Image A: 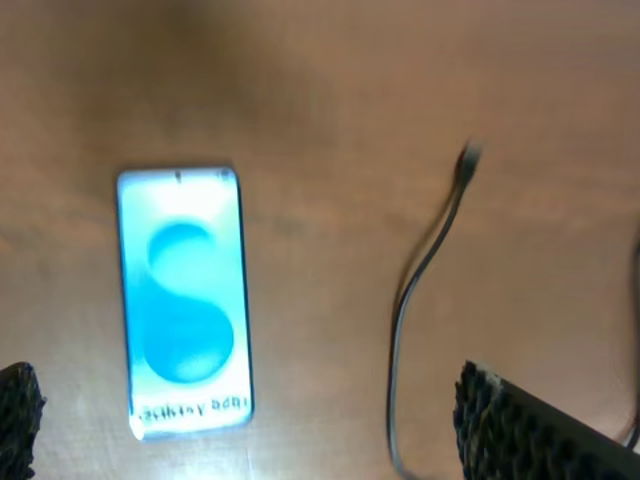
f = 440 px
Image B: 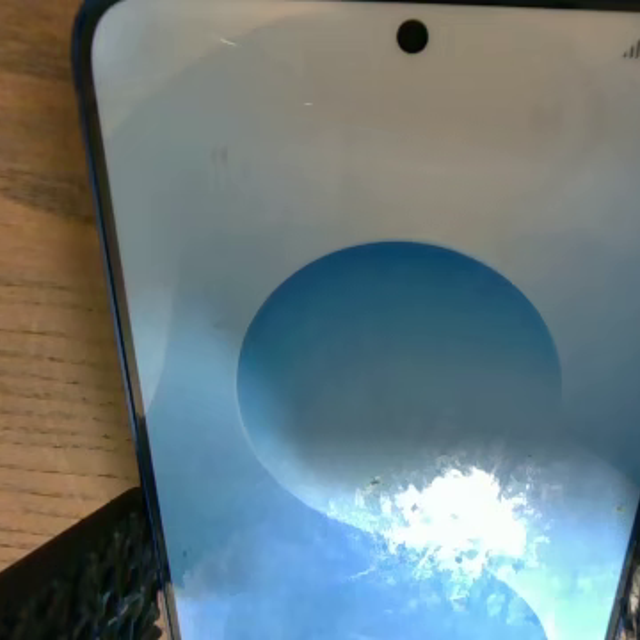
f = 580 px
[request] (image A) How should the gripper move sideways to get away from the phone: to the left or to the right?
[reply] Right
